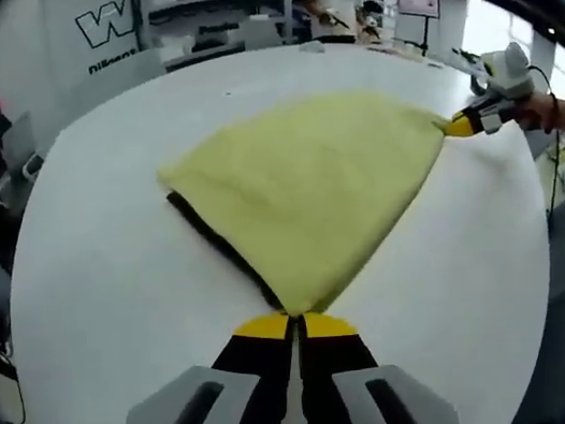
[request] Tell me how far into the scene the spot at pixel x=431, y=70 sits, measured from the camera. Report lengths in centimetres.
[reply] ~77.8 cm.
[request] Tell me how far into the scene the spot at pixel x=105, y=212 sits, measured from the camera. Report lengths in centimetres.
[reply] ~19.8 cm.
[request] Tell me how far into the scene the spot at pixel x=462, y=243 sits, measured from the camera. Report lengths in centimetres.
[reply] ~15.5 cm.
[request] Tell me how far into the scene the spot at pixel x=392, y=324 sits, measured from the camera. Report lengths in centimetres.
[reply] ~12.0 cm.
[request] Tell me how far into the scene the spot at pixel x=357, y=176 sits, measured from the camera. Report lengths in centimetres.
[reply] ~20.2 cm.
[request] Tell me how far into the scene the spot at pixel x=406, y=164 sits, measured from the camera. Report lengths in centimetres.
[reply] ~22.0 cm.
